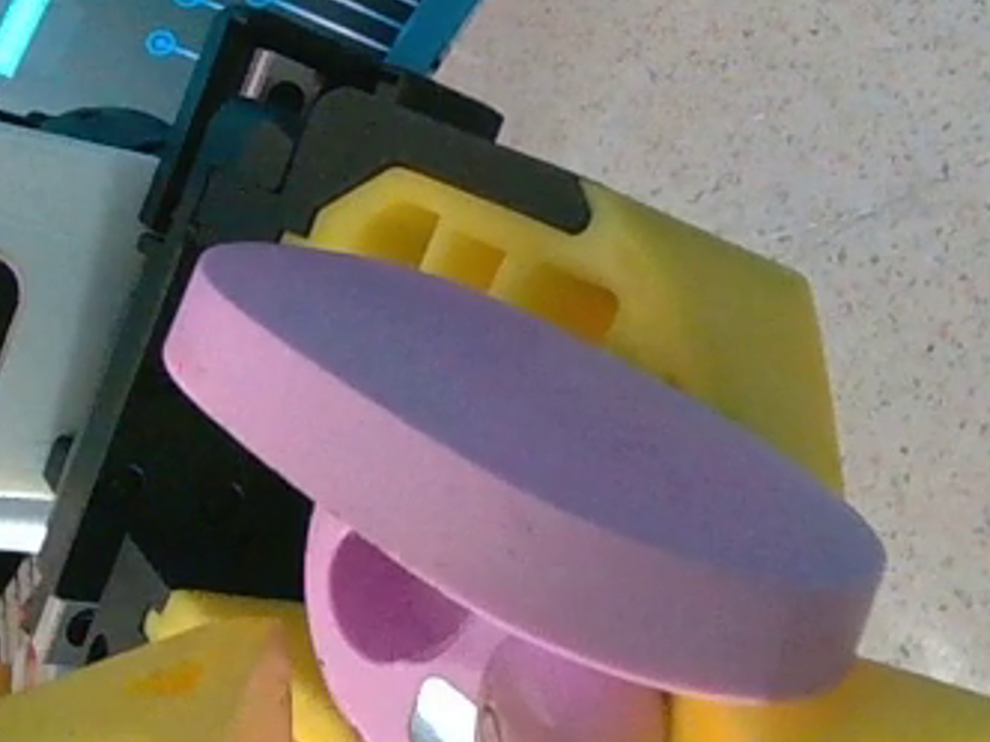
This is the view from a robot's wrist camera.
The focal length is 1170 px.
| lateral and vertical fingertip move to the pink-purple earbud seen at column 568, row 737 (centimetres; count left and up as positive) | -0.7, 0.0 |
